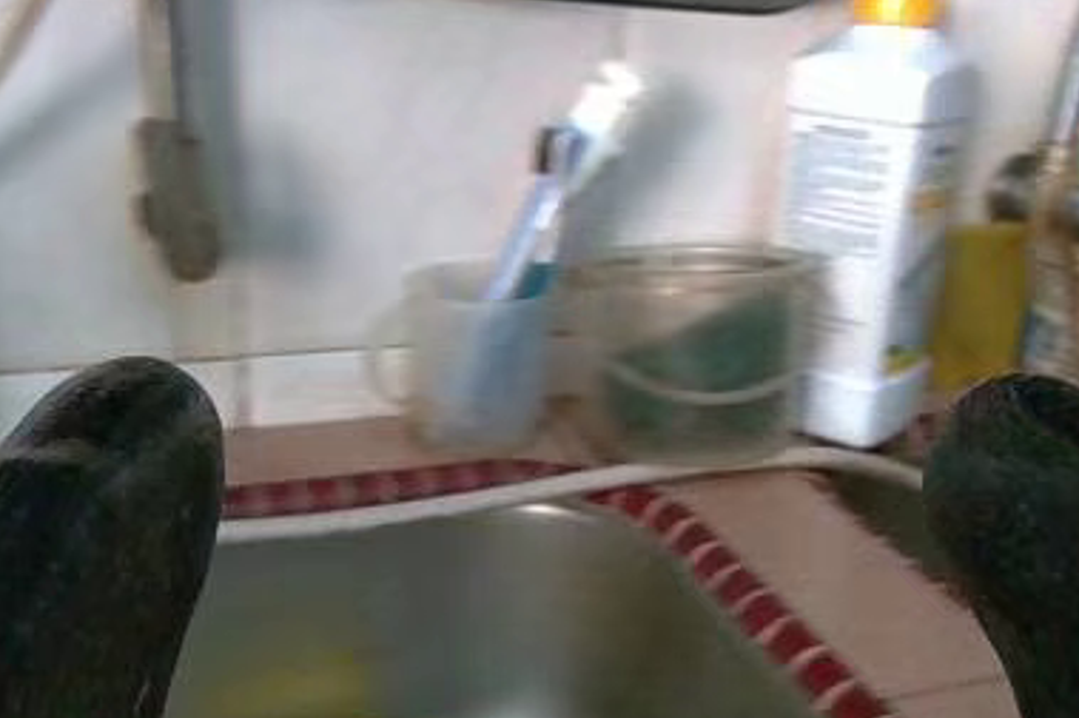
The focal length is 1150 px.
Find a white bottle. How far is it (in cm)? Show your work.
Position in the image: (883, 95)
Endpoints: (780, 201), (953, 214)
Apparent span = sqrt((953 - 780)^2 + (214 - 201)^2) = 173 px
Actual span: about 8.4 cm
Distance from the camera = focal length * actual span / apparent span = 1150 * 8.4 / 173 = 55.8 cm
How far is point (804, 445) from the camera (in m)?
0.570
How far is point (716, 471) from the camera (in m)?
0.527
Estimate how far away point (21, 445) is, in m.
0.081
